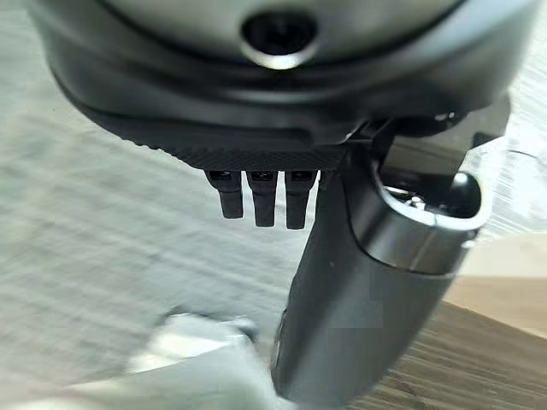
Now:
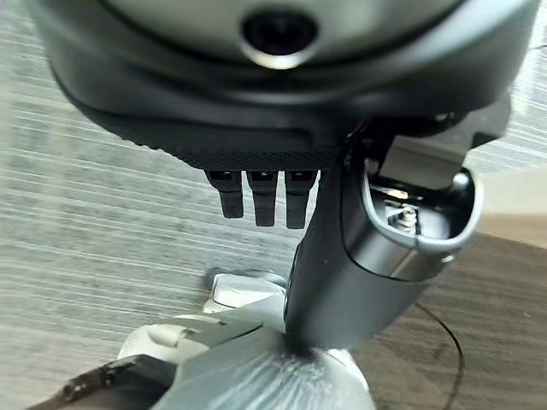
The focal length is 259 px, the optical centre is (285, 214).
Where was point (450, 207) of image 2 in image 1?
on the gripper
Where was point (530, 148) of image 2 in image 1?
hidden
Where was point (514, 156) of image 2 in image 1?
hidden
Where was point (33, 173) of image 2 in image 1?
[11, 180]
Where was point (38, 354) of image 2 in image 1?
out of view
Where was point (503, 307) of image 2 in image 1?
[470, 381]
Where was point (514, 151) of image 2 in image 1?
hidden
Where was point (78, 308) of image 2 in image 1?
[11, 337]
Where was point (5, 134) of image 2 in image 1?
out of view
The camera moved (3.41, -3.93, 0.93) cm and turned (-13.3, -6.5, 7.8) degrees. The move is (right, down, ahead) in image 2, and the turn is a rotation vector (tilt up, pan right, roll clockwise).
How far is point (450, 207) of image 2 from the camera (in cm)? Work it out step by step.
Same point in image 1: it moves with the camera, so can't triangulate
Depth ≈ 5.7 cm
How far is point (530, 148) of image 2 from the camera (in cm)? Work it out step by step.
Same point in image 1: hidden, so can't triangulate
Depth ≈ 65.6 cm
